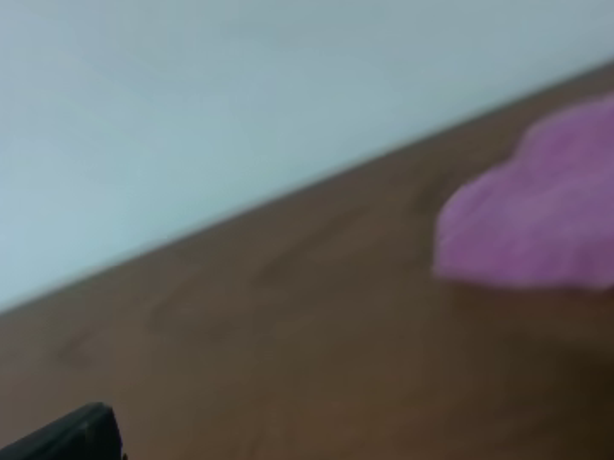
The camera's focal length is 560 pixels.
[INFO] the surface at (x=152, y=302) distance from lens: 49.2 cm
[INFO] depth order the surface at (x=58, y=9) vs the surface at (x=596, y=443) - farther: the surface at (x=58, y=9)
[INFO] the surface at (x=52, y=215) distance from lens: 57.1 cm
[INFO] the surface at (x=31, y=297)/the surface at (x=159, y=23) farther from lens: the surface at (x=31, y=297)
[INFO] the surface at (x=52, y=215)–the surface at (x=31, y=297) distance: 9.8 cm
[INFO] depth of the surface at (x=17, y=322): 57.9 cm
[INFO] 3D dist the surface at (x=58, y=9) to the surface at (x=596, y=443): 46.9 cm
